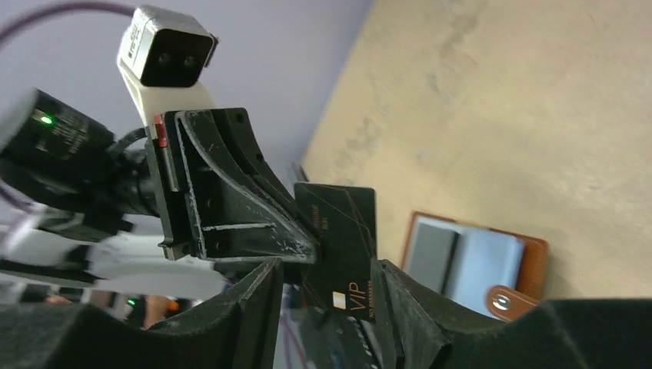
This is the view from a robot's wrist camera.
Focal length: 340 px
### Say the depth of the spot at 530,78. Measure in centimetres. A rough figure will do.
29 cm

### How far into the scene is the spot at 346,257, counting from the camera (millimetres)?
201 mm

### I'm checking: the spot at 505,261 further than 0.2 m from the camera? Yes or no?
yes

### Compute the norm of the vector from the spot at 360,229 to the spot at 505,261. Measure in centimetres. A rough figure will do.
13 cm

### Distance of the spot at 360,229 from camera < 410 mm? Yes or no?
yes

